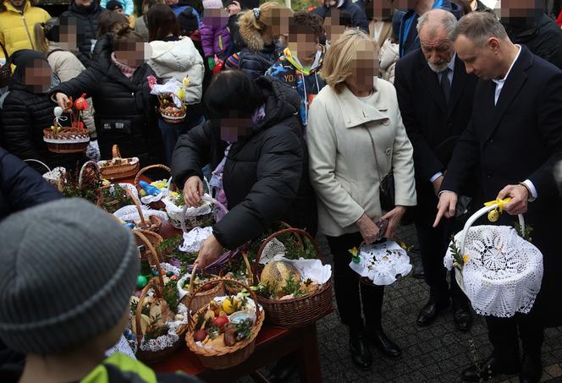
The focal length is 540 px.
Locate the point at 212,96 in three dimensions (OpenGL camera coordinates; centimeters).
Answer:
(-33, 45, -259)

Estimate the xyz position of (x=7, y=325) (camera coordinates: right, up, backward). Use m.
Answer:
(-0.55, -0.27, -1.09)

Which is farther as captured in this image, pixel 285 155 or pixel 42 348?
pixel 285 155

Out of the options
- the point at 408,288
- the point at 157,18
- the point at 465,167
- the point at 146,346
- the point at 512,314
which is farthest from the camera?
the point at 157,18

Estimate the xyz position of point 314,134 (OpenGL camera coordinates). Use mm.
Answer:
(186, 320, -3008)

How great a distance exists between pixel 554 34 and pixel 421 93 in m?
1.19

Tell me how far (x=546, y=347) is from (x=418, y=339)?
2.62 feet

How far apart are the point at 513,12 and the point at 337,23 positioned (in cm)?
216

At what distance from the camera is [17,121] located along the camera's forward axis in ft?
13.9

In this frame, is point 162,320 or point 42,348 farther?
point 162,320

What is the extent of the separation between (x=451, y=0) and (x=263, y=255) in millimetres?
3261

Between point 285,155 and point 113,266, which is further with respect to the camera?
point 285,155

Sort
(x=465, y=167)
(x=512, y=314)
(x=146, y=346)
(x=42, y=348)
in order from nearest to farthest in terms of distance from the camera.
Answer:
(x=42, y=348) < (x=146, y=346) < (x=512, y=314) < (x=465, y=167)

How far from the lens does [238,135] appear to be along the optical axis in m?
2.71

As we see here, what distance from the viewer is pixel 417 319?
12.7ft

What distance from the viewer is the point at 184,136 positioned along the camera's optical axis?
128 inches

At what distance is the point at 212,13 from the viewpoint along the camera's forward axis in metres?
6.81

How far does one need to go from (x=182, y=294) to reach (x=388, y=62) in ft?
11.6

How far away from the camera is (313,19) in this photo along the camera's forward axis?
4449 millimetres

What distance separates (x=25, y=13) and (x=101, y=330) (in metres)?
6.75

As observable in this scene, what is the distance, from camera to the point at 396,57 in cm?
516

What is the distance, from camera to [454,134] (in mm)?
3484

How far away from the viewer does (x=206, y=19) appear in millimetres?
6875
